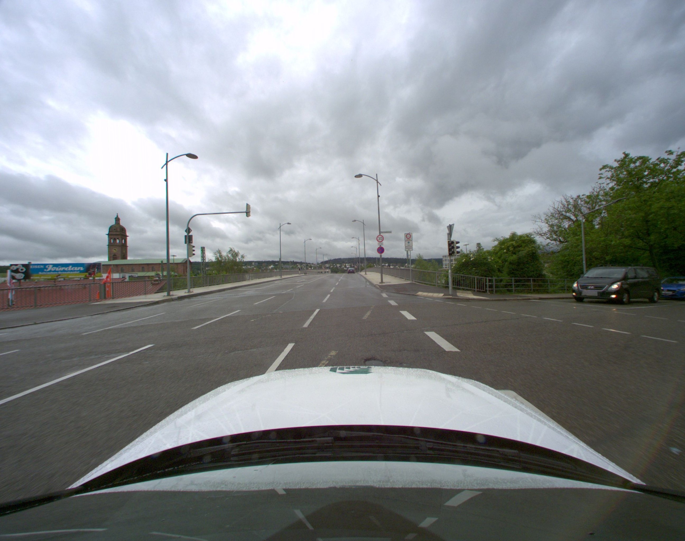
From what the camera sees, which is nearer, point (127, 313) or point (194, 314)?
point (194, 314)

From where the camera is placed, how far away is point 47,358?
4883 millimetres

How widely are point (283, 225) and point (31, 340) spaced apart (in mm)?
35157

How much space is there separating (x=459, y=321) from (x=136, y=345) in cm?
805

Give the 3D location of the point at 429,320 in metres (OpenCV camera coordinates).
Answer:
(2.39, 1.50, 7.50)

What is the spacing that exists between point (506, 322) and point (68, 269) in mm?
50440

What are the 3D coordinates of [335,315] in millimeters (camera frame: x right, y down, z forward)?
(-398, 1503, 8433)

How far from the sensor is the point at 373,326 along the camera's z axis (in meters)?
6.85

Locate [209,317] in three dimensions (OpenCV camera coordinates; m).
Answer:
(-4.78, 1.66, 8.86)

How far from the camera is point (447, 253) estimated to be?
549 inches

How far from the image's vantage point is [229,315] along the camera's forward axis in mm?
8889

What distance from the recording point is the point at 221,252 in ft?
156

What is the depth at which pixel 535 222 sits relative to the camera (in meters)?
37.4

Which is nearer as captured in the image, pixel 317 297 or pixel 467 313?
pixel 467 313

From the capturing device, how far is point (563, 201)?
37.6 m

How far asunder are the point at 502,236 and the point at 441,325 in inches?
676

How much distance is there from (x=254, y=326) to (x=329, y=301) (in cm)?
503

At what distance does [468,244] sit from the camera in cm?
5476

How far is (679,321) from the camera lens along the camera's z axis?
786cm

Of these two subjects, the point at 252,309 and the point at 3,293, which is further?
the point at 3,293

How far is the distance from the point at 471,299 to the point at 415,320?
7325 mm

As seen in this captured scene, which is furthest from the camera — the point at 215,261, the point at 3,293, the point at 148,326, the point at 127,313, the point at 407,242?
the point at 215,261

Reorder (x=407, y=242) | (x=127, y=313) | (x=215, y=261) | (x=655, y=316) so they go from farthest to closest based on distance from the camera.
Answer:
(x=215, y=261) > (x=407, y=242) > (x=127, y=313) > (x=655, y=316)
